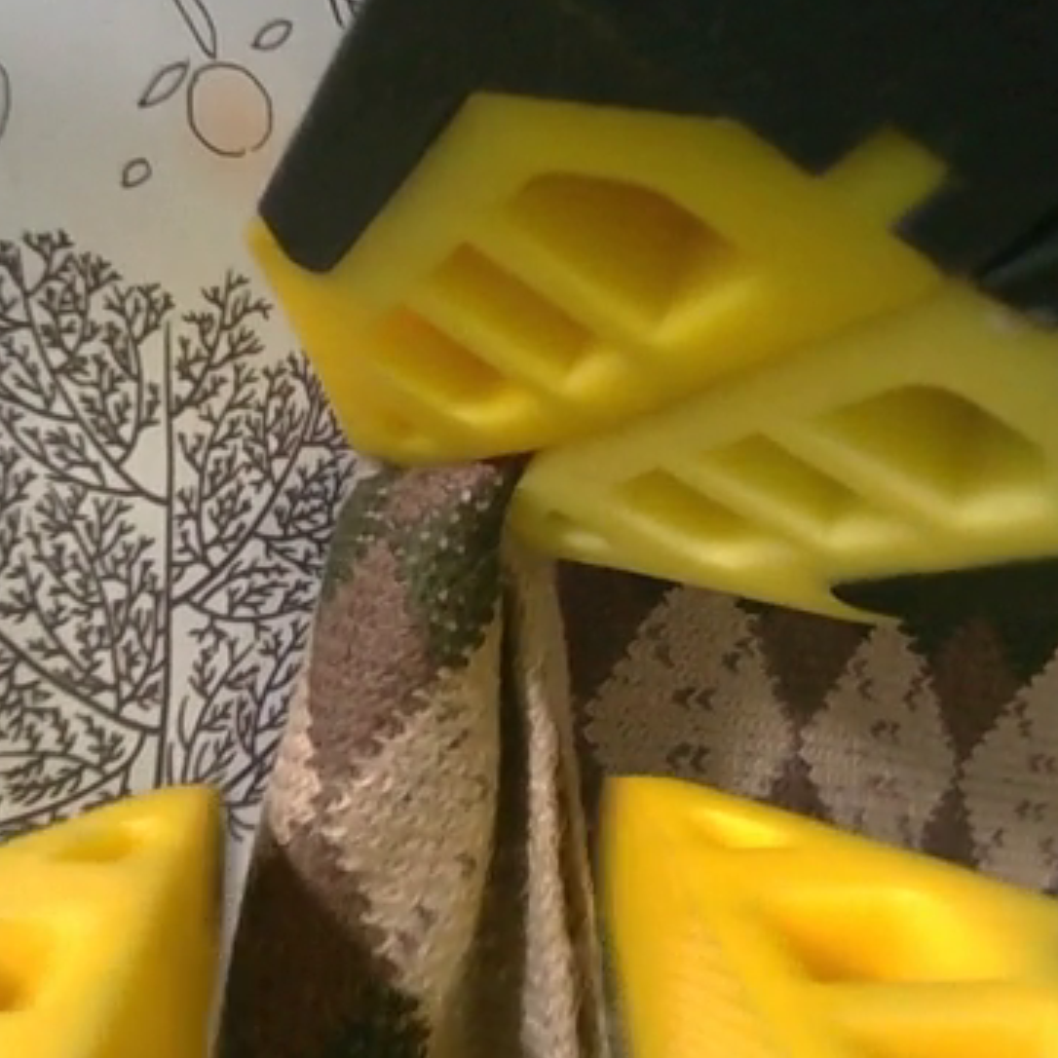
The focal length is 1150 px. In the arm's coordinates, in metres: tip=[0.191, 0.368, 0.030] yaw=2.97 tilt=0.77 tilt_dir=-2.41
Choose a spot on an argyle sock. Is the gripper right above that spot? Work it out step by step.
Argyle sock: pixel (425, 758)
Spot straight below the gripper: (417, 837)
Error right in the image ≈ -0.002 m
Error up in the image ≈ 0.007 m
Image right, in the arm's axes = (cos(yaw), sin(yaw)) = (cos(2.97), sin(2.97)) = (-0.985, 0.171)
Image up, in the arm's axes = (-sin(yaw), cos(yaw)) = (-0.171, -0.985)
Move = error right × image right + error up × image up = -0.002 × (-0.985, 0.171) + 0.007 × (-0.171, -0.985) = (0.001, -0.007) m
New position = tip + move = (0.191, 0.368) + (0.001, -0.007) = (0.192, 0.361) m
Distance to move = √(0.001² + (-0.007)²) = 0.007 m
Lined up (within 0.02 m)? 0.007 < 0.02, so yes
